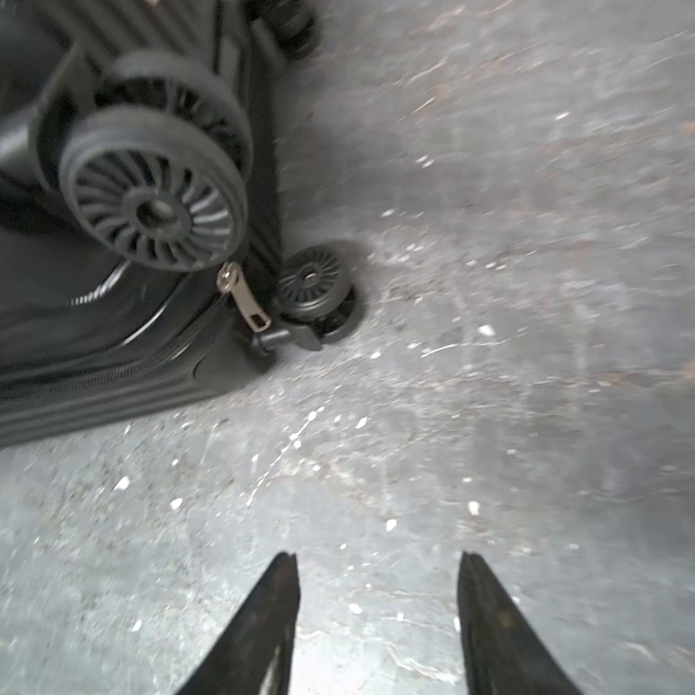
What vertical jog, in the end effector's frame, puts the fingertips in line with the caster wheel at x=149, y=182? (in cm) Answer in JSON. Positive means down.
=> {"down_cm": -7.6}
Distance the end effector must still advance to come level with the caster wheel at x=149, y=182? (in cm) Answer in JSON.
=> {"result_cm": 7.8}
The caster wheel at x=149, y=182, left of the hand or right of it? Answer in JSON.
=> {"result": "left"}
